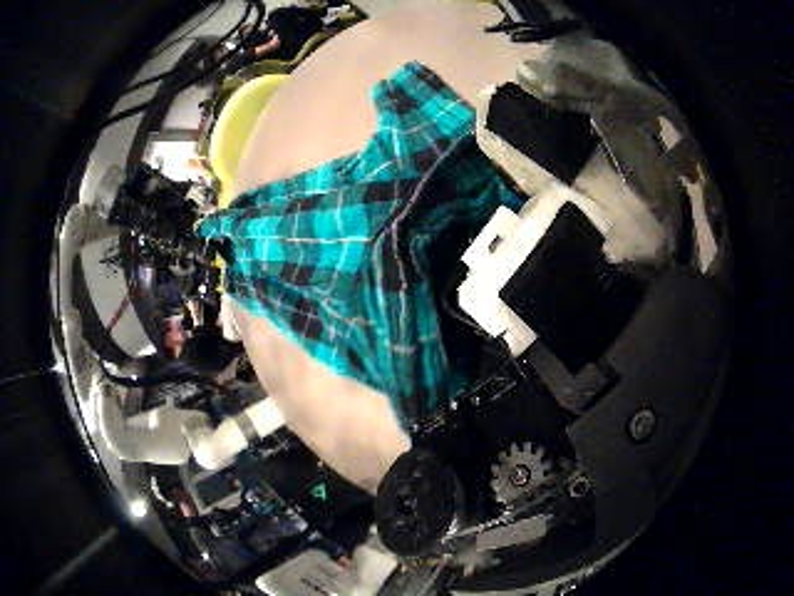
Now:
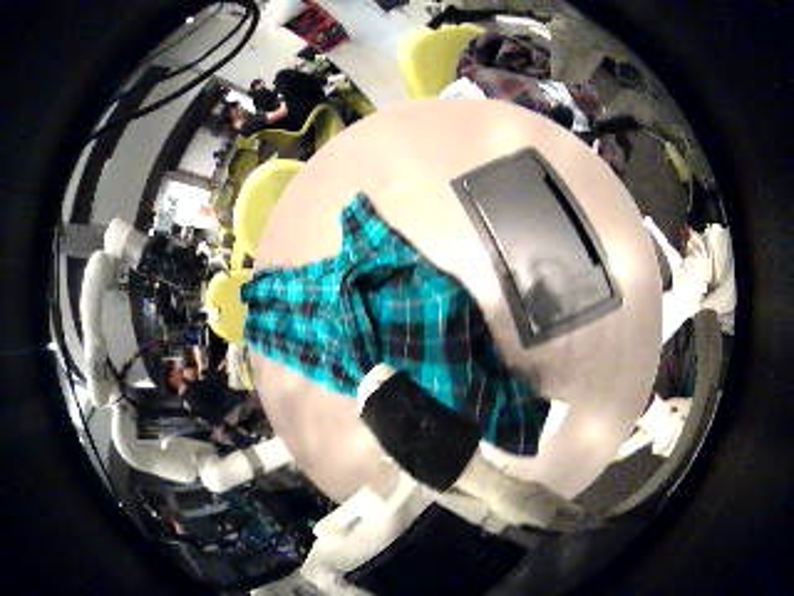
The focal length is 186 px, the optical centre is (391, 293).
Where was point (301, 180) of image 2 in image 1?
[288, 88]
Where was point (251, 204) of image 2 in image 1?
[228, 132]
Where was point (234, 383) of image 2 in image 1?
[229, 334]
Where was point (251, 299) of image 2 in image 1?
[223, 237]
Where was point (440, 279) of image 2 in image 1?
moved
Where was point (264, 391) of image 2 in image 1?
[250, 348]
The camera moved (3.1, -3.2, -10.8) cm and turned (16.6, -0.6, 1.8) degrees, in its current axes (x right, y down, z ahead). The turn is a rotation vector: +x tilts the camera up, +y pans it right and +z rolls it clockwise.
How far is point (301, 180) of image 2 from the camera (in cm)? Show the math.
In image 1: (288, 88)
Lens distortion: too large to triangulate
Estimated depth: about 42.8 cm
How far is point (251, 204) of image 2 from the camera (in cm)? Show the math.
In image 1: (228, 132)
Lens distortion: too large to triangulate
Estimated depth: about 55.4 cm
